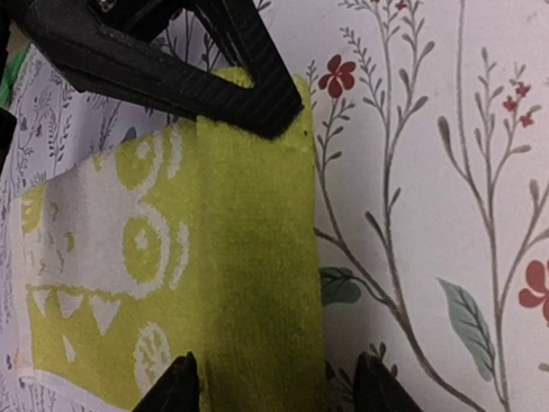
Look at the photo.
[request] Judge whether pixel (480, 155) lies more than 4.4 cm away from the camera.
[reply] Yep.
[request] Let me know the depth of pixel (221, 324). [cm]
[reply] ~9.6 cm.
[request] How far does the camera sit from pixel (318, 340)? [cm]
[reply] ~10.3 cm.
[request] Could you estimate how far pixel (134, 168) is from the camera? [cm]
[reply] ~14.6 cm.
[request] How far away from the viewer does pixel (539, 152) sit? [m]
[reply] ~0.079 m.
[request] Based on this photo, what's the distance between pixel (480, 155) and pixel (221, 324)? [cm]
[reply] ~8.0 cm.
